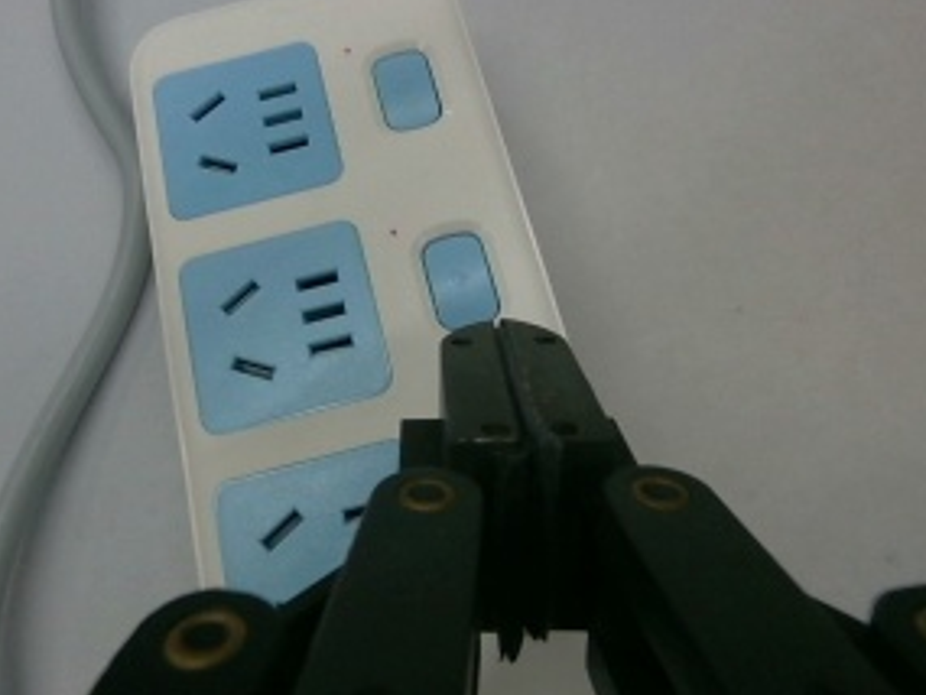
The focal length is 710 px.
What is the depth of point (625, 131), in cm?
17.0
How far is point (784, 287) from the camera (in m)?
0.157
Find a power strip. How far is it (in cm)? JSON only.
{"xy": [342, 235], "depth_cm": 13.1}
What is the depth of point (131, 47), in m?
0.184
